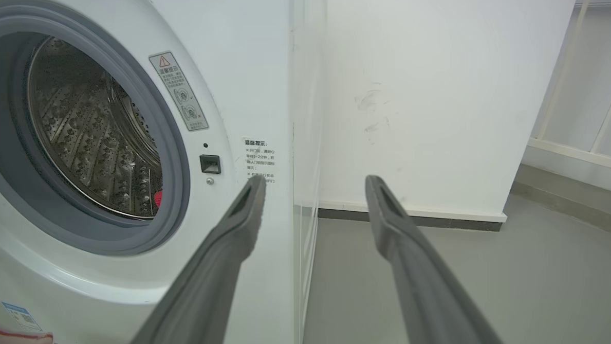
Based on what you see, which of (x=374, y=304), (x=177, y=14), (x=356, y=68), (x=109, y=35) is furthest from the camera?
(x=356, y=68)

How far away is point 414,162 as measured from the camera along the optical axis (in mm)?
864

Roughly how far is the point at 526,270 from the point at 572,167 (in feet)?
2.67

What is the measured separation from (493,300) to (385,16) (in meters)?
0.85

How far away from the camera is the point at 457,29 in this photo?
687mm

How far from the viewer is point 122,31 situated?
244 millimetres

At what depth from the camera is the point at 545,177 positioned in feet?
3.96

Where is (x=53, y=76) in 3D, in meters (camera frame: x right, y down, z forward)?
(-0.439, -0.166, 0.428)

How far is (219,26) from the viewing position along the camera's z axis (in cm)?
21.4

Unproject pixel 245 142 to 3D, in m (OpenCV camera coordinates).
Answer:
(-0.061, -0.030, 0.257)

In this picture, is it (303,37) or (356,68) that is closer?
(303,37)

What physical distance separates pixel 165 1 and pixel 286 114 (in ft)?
0.46

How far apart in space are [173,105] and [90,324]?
1.562 ft

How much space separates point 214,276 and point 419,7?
85.4cm

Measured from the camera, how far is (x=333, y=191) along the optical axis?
0.96m

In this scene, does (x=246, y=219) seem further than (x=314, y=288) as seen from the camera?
No

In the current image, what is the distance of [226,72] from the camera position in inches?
9.05

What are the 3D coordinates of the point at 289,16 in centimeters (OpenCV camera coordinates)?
(-1.3, -12.8, 20.6)

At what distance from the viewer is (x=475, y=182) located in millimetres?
857

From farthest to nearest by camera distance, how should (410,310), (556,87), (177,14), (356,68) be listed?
(556,87) → (356,68) → (177,14) → (410,310)

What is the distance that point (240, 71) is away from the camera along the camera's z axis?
0.747ft

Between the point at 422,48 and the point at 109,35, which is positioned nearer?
the point at 109,35

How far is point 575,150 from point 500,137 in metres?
0.75
